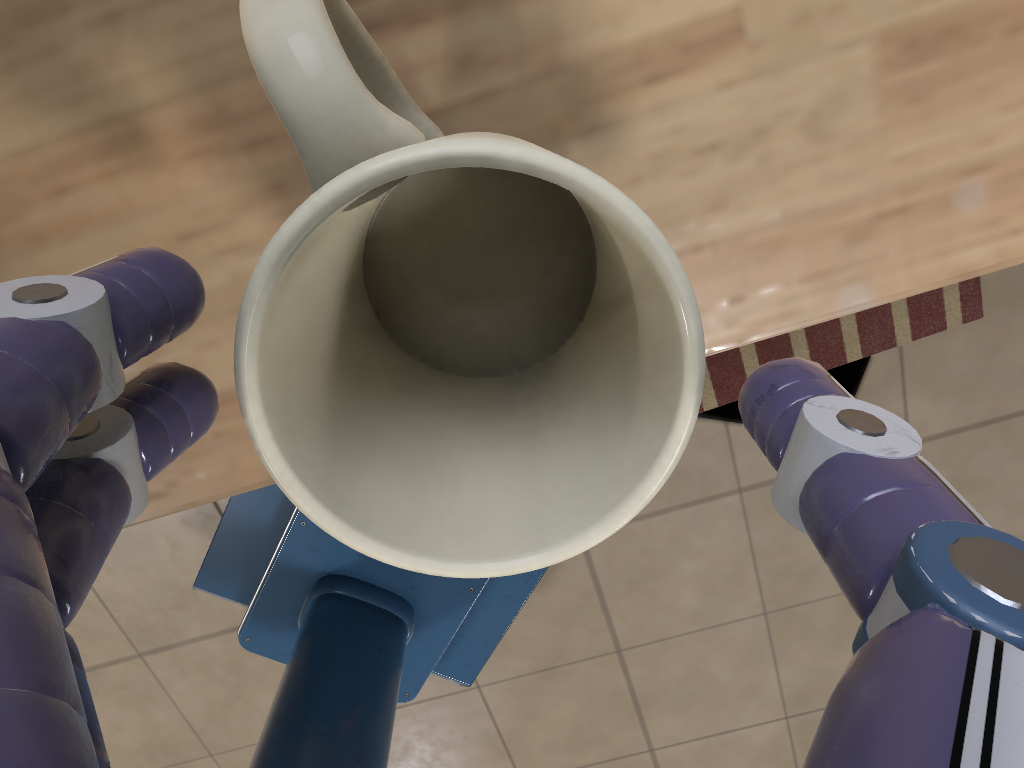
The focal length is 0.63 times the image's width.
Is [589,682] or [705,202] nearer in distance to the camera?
[705,202]

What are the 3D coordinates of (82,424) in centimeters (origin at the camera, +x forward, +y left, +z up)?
(10.6, 6.9, -0.7)

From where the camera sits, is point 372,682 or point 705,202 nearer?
point 705,202

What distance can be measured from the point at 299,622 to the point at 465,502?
3.261 ft

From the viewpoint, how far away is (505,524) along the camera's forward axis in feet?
0.447

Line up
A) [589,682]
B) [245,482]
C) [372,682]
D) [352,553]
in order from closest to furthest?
[245,482], [372,682], [352,553], [589,682]

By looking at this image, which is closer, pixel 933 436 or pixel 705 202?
pixel 705 202

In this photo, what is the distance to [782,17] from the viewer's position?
176mm

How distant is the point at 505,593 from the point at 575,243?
40.46 inches

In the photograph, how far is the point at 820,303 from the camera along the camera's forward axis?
8.15 inches

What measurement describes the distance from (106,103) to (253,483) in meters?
0.122

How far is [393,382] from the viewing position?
0.590 feet

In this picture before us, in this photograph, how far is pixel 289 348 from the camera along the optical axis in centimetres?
12.6

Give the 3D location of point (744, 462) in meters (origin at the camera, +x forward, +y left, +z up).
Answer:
(1.281, -0.453, -0.153)

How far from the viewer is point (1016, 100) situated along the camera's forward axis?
0.608 feet

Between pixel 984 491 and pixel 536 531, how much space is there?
153.2 cm

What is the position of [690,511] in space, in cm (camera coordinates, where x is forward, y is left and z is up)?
(132.1, -35.8, -25.6)

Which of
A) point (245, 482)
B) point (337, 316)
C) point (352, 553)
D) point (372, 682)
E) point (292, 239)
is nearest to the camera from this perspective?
point (292, 239)

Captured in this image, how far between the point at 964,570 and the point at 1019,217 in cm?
17.4

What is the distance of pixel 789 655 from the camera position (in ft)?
4.853

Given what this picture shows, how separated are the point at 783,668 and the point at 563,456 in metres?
1.602

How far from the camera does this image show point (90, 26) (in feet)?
0.564

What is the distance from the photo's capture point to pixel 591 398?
161 mm
